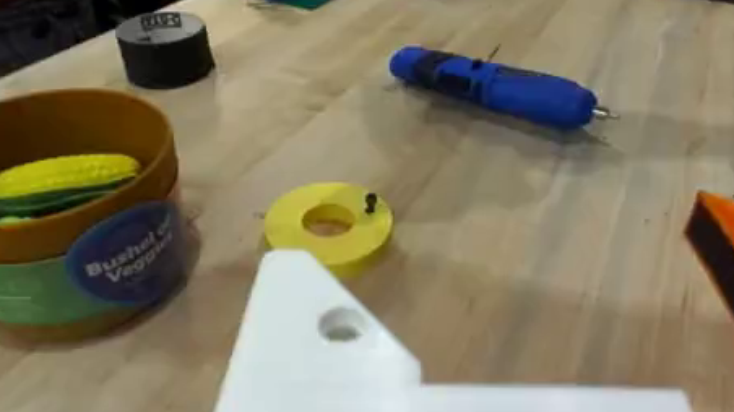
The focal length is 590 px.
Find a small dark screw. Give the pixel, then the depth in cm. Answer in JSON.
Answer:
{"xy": [369, 203], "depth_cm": 42.0}

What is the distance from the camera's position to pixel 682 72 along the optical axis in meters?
0.635

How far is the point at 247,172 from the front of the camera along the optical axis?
490 millimetres

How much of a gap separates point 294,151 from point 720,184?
14.17 inches

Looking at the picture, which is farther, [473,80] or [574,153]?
[473,80]

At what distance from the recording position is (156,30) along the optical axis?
60.7cm

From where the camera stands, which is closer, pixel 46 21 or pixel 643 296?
pixel 643 296

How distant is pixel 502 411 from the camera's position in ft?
0.328

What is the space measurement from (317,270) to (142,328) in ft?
0.836

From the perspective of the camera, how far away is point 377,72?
63.3 cm

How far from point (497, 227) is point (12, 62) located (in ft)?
9.457

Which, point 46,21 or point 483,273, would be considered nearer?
point 483,273

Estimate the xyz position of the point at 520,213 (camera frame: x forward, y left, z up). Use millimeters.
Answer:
(445, -118, -6)

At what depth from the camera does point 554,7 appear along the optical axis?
79.3 cm

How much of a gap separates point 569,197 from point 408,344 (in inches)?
7.69

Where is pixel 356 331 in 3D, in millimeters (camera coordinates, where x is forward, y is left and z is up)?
(138, 2, -29)

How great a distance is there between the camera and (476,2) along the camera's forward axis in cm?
80.1

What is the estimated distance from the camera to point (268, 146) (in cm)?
52.0
